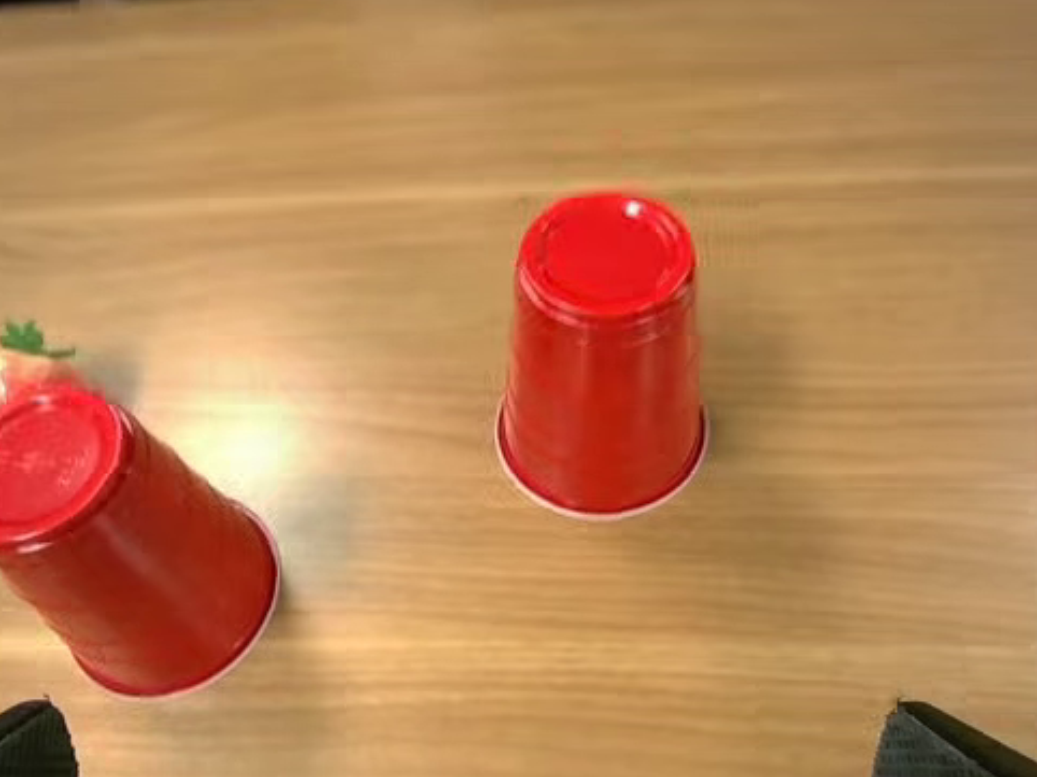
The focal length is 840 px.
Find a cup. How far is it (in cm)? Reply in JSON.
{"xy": [601, 433], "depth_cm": 32.5}
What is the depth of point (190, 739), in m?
0.335
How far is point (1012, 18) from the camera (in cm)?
51.3
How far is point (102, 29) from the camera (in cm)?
62.0
